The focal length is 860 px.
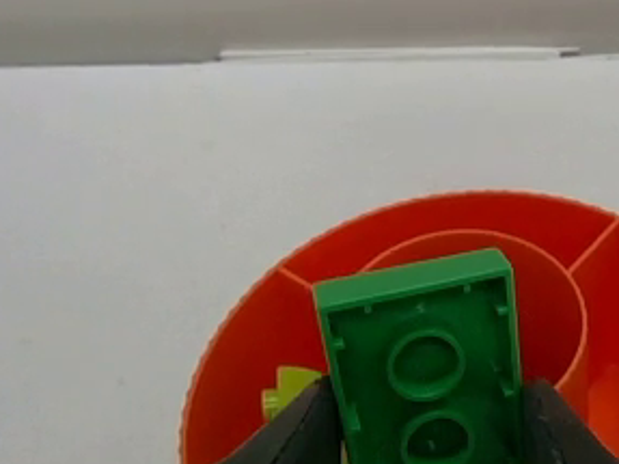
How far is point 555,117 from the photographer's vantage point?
0.437 m

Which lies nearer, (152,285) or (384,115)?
(152,285)

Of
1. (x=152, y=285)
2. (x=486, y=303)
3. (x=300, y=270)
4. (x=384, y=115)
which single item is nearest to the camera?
(x=486, y=303)

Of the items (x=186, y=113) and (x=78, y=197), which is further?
(x=186, y=113)

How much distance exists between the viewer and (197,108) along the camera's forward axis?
0.515m

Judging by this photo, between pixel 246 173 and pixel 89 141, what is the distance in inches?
4.22

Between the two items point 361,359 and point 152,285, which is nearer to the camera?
point 361,359

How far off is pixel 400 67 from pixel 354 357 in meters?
0.385

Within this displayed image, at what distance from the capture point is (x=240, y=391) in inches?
9.78

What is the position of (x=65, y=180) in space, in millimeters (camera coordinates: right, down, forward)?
(-128, -27, 490)

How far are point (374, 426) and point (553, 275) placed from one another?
84 mm

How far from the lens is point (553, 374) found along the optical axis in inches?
8.78

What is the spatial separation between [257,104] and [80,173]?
0.338 ft

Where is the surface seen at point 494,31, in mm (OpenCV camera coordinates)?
(115, -125, 528)

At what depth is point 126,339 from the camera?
1.278 feet

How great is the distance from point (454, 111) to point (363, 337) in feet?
1.116

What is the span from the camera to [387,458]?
0.477 feet

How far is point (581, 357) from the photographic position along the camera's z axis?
0.605 feet

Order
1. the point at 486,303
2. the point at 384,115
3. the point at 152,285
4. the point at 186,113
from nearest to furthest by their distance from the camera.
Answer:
the point at 486,303 < the point at 152,285 < the point at 384,115 < the point at 186,113

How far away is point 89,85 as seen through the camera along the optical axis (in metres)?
0.562

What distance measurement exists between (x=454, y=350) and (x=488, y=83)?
0.358 m

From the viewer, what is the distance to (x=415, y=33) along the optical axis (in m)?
0.544

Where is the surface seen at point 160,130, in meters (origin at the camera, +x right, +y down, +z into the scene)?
(-0.081, -0.056, 0.507)
